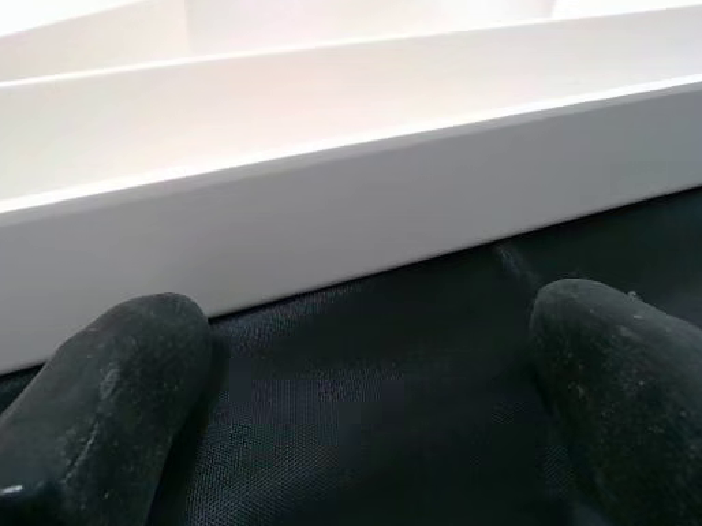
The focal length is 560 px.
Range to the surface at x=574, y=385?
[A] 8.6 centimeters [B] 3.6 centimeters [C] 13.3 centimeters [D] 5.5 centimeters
A
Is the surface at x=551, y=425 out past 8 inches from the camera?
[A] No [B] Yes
A
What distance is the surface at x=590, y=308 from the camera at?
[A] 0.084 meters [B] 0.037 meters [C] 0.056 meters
A
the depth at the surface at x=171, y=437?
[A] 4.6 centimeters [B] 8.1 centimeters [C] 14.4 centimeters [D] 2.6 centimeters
B
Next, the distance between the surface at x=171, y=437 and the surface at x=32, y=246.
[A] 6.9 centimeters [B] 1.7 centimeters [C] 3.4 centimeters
C
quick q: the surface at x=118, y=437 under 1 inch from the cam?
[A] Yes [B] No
B
